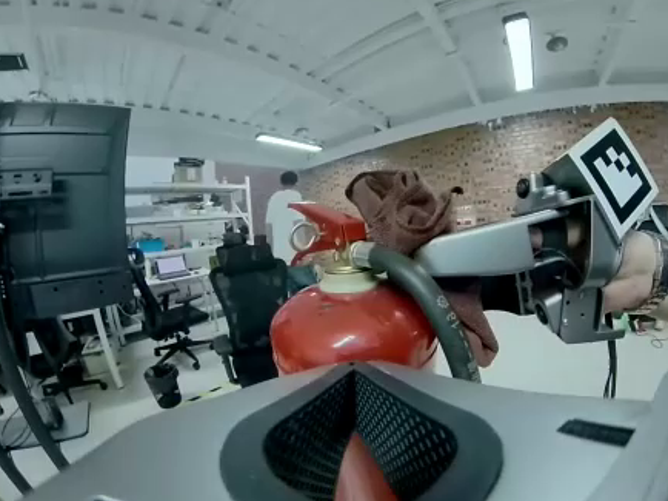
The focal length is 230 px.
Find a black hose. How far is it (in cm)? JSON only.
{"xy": [431, 298], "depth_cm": 10.8}
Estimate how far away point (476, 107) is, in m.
2.753
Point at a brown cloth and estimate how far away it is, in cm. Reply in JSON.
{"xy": [396, 205], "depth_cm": 16.2}
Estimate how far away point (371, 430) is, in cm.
8.6
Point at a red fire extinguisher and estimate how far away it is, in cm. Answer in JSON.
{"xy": [345, 327], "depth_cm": 12.6}
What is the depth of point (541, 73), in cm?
198.3
